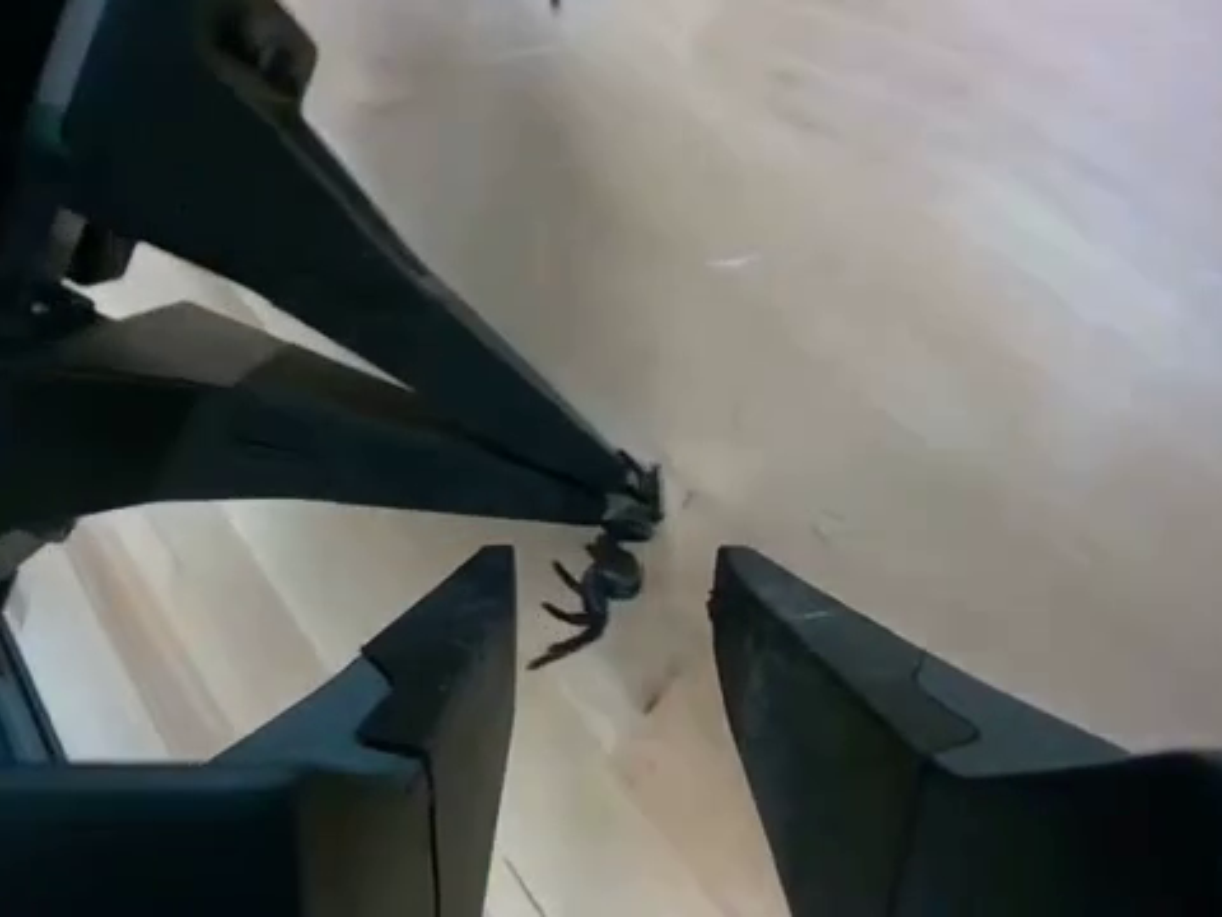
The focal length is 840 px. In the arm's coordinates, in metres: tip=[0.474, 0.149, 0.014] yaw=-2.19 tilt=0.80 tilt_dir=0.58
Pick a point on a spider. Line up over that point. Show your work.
Spider: pixel (596, 576)
Spot straight below the gripper: (689, 583)
Error right in the picture ≈ -0.016 m
Error up in the picture ≈ -0.002 m
Picture right, in the arm's axes = (cos(yaw), sin(yaw)) = (cos(-2.19), sin(-2.19)) = (-0.580, -0.814)
Picture up, in the arm's axes = (-sin(yaw), cos(yaw)) = (0.814, -0.580)
Move = error right × picture right + error up × picture up = -0.016 × (-0.580, -0.814) + (-0.002) × (0.814, -0.580) = (0.008, 0.014) m
Goal = tip + move = (0.474, 0.149) + (0.008, 0.014) = (0.482, 0.163) m
Distance to move = √(0.008² + 0.014²) = 0.016 m
Already lined up (within 0.02 m)? 0.016 < 0.02, so yes
